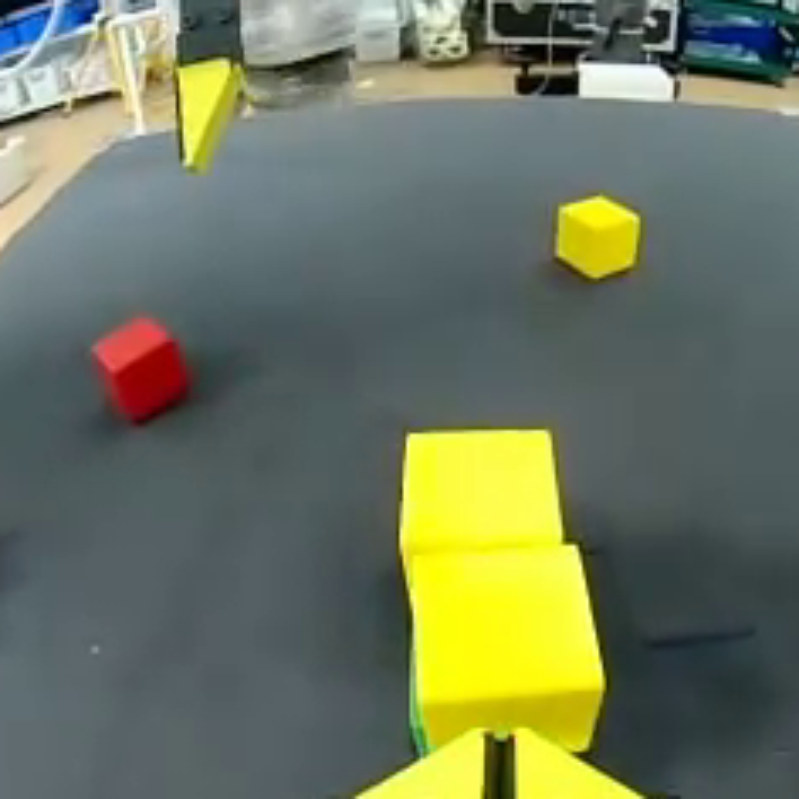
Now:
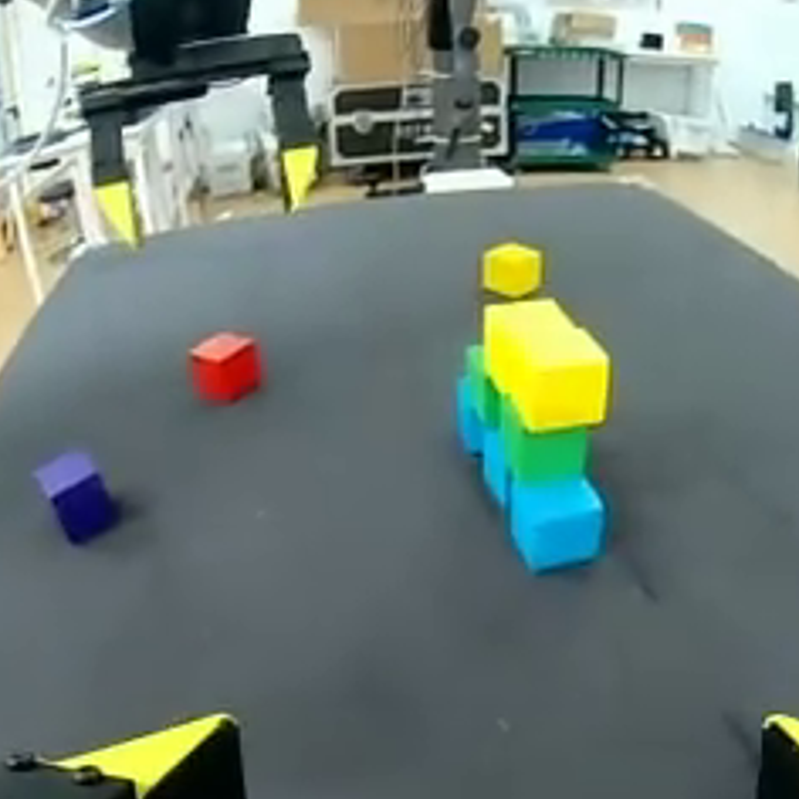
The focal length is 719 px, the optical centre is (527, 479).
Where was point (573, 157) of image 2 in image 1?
[746, 65]
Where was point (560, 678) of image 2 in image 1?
out of view
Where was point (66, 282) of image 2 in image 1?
[65, 190]
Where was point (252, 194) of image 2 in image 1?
[400, 63]
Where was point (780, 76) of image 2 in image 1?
out of view
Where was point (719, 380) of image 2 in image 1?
out of view
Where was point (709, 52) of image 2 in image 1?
out of view
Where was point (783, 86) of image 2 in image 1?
out of view
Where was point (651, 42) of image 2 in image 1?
out of view
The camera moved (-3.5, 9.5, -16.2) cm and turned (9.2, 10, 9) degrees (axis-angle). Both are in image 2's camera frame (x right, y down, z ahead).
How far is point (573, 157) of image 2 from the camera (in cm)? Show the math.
In image 1: (746, 65)
Lens distortion: too large to triangulate
Depth ≈ 399.9 cm
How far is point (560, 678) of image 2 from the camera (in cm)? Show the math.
In image 1: out of view, so can't triangulate
Depth ≈ 25.7 cm
